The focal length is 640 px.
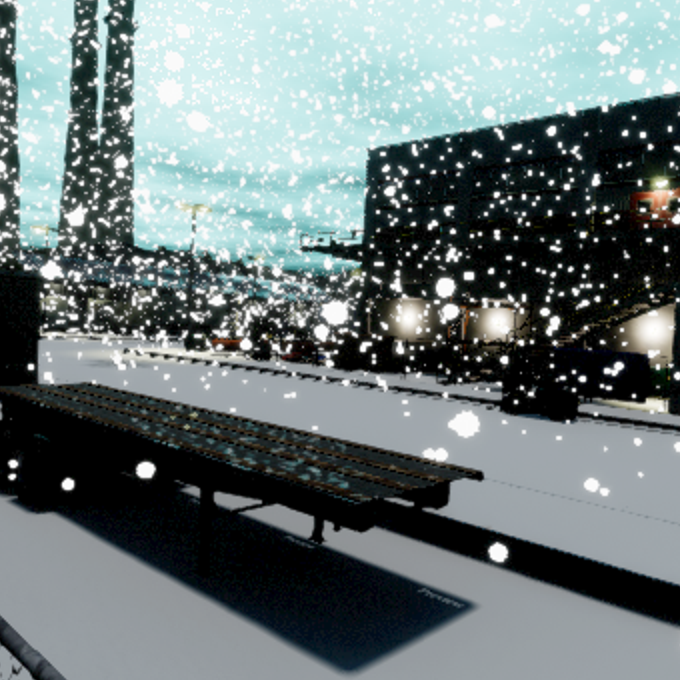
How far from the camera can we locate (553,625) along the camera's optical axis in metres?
6.92

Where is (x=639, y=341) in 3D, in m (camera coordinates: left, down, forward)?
(-15.50, 0.09, 31.68)

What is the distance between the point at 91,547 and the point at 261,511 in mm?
2773

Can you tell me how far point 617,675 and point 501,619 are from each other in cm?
142

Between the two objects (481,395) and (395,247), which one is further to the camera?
(395,247)

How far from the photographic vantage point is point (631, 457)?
15.7m

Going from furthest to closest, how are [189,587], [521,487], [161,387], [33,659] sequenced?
[161,387], [521,487], [189,587], [33,659]

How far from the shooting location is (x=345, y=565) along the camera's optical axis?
28.1 feet

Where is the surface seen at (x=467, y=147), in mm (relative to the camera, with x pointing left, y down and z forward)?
(-8045, -11901, 39292)

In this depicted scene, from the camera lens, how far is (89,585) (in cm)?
779

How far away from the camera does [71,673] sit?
5.45 meters

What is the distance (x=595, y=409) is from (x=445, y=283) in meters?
20.2

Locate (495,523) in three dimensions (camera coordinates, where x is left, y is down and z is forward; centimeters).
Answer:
(-228, 266, 903)

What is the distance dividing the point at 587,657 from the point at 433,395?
20.8 m

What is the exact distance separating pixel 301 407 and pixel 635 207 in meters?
21.3

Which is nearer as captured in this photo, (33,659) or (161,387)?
(33,659)

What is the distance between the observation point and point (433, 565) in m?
8.62

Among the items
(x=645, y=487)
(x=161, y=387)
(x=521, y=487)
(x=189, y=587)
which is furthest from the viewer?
(x=161, y=387)

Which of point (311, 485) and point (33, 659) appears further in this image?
point (311, 485)

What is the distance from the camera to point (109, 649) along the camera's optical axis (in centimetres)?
597

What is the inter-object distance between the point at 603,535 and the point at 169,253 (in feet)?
258

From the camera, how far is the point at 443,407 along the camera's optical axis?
2405 centimetres

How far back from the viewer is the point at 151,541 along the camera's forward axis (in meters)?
9.31
